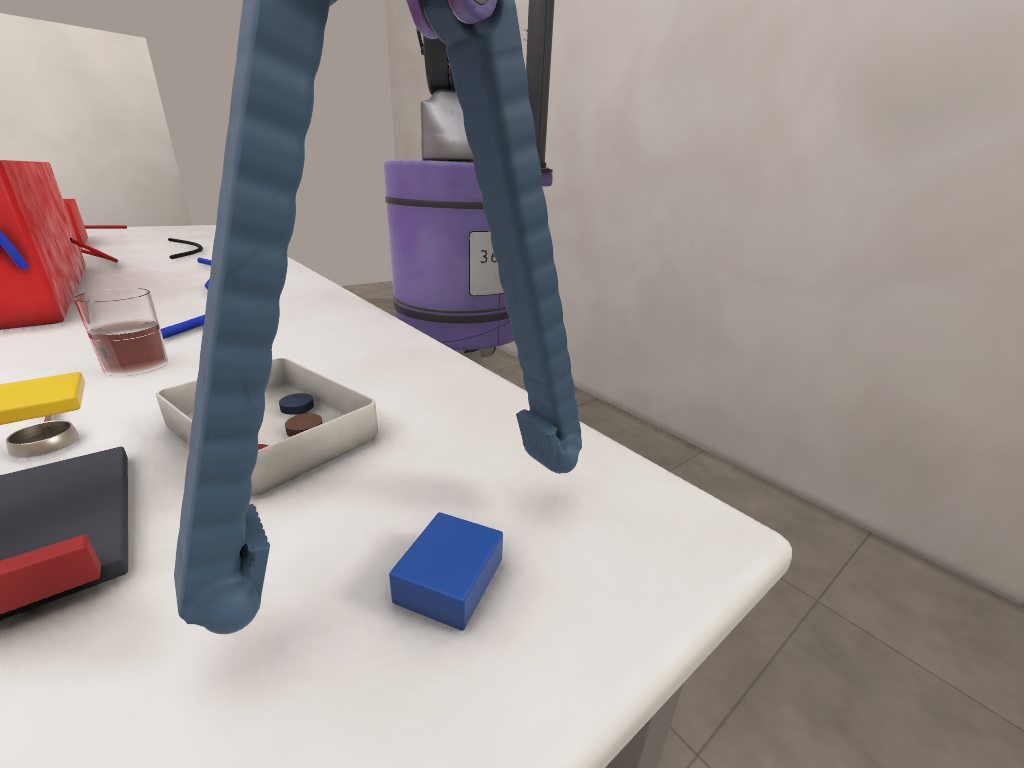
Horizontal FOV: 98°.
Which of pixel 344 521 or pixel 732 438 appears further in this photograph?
pixel 732 438

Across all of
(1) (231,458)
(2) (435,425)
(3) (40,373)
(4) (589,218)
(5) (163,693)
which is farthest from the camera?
(4) (589,218)

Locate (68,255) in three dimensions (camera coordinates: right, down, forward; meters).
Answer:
(-0.929, -0.269, 0.931)

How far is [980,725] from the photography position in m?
0.946

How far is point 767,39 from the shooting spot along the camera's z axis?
139.0 cm

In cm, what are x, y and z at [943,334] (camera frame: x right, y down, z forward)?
(119.2, -13.7, 122.7)

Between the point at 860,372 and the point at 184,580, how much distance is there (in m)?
1.733

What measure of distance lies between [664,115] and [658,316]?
77.2 cm

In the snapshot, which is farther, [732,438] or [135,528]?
[732,438]

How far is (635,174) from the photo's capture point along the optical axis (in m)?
1.860

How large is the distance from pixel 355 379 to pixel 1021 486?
1685 millimetres

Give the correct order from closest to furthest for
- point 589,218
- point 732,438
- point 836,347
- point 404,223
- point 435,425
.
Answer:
point 435,425 < point 404,223 < point 836,347 < point 732,438 < point 589,218

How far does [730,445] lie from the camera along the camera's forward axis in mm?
1802

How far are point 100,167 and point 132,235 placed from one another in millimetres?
1050

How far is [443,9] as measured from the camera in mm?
184

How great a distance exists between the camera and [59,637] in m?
0.246

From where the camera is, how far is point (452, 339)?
0.881 meters

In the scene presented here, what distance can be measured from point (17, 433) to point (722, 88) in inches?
76.21

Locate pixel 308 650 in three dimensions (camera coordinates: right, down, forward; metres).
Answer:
(-0.112, 0.147, 0.244)

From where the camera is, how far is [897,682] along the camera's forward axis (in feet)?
3.356

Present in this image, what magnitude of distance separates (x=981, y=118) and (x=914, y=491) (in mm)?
1018

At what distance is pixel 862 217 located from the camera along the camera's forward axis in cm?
130.7
